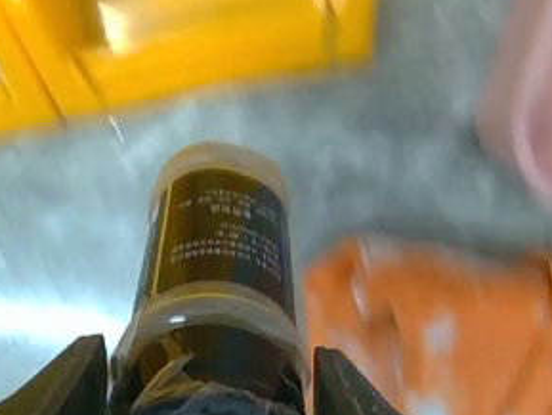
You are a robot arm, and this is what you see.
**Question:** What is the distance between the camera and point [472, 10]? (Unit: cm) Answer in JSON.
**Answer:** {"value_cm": 32.0}

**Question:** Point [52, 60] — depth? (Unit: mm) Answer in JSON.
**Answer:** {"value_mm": 262}

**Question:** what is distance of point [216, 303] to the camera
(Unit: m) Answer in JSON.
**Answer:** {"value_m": 0.146}

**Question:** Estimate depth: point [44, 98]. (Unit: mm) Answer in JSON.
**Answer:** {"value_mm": 278}

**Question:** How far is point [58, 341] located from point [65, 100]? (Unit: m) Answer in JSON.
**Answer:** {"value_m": 0.116}

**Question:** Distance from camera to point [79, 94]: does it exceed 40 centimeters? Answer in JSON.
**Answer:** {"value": false}

